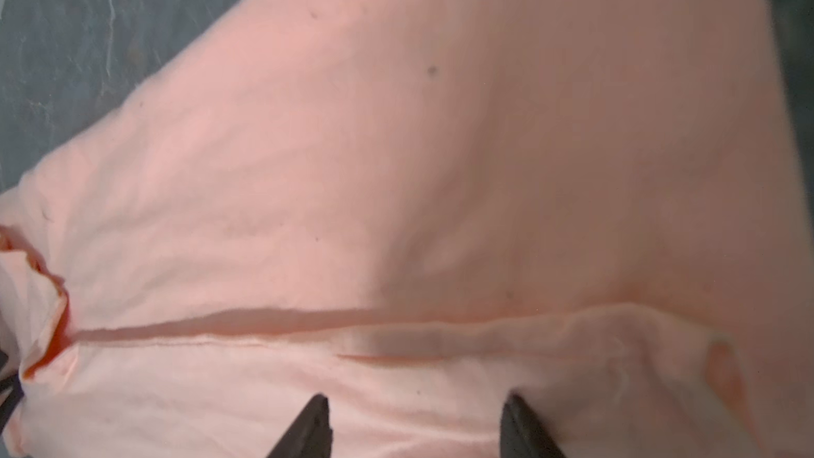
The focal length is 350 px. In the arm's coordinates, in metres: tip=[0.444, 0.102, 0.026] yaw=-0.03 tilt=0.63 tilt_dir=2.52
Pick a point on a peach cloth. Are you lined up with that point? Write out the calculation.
Peach cloth: at (451, 186)
Spot straight below the gripper: (437, 385)
Offset right in the image: about 0.003 m
Offset up in the image: about 0.056 m
Image right, in the arm's axes = (cos(yaw), sin(yaw)) = (cos(-0.03), sin(-0.03)) = (1.000, -0.030)
Image up, in the arm's axes = (-sin(yaw), cos(yaw)) = (0.030, 1.000)
Move = offset right * image right + offset up * image up = 0.003 * (1.000, -0.030) + 0.056 * (0.030, 1.000) = (0.005, 0.056) m
New position = tip + move = (0.444, 0.102) + (0.005, 0.056) = (0.449, 0.158) m
Distance to move = sqrt(0.005^2 + 0.056^2) = 0.056 m
Lined up (within 0.02 m)? 0.056 >= 0.02, so no
